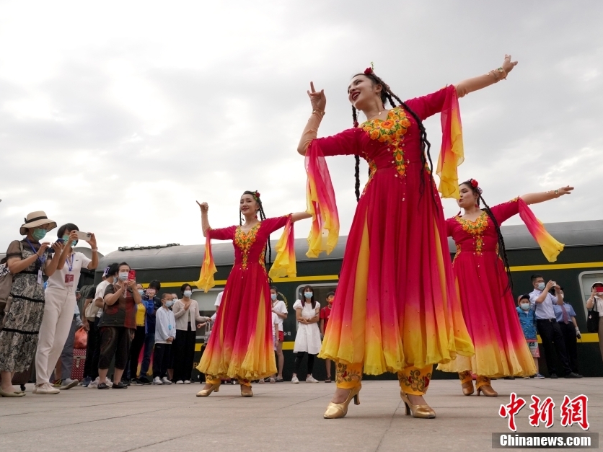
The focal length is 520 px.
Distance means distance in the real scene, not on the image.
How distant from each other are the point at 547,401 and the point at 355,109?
250cm

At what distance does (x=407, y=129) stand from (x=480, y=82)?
2.10ft

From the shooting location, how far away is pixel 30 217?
6618mm

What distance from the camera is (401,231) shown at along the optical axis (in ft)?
11.8

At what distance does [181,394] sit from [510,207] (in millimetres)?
4638

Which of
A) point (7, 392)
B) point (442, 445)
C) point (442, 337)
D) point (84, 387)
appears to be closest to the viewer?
point (442, 445)

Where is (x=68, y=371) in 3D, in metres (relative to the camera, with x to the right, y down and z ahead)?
(-4.25, 2.65, 9.37)

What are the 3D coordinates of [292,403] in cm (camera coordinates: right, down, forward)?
(-8, 162, 476)

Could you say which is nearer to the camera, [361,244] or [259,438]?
[259,438]

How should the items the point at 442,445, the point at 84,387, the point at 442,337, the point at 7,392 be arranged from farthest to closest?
the point at 84,387 > the point at 7,392 > the point at 442,337 > the point at 442,445

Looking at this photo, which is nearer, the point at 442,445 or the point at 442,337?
the point at 442,445

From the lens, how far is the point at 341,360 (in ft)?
11.1

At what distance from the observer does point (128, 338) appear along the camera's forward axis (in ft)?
27.8

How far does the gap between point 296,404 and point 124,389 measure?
4700mm

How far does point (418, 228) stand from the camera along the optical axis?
11.7 ft

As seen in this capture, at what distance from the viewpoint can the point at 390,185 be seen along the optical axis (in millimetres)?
3682

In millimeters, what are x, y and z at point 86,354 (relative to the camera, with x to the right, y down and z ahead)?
(-4039, 2417, 9700)

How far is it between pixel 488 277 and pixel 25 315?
550cm

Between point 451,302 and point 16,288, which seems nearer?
point 451,302

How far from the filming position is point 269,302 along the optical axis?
6.65 meters

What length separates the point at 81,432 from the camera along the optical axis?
2571mm

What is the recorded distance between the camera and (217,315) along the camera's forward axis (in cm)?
664

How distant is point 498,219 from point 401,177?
294 cm
